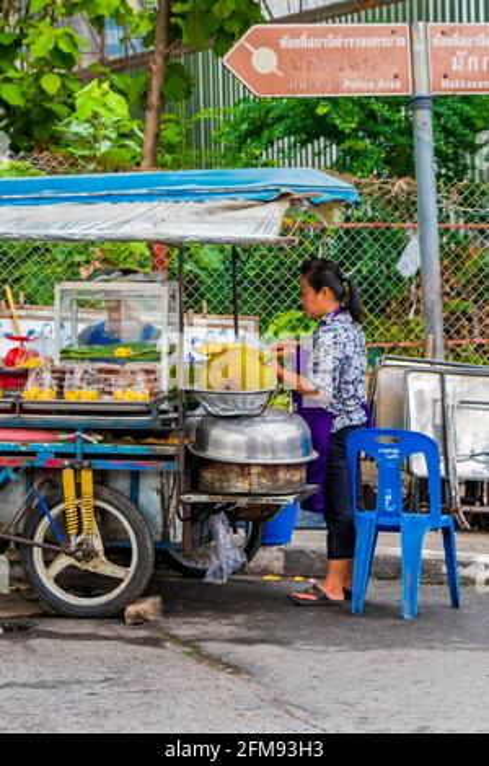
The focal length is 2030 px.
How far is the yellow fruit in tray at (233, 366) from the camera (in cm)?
1015.8
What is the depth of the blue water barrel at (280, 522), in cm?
1101.5
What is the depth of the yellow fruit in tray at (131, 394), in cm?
1004.5
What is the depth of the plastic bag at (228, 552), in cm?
1032.2
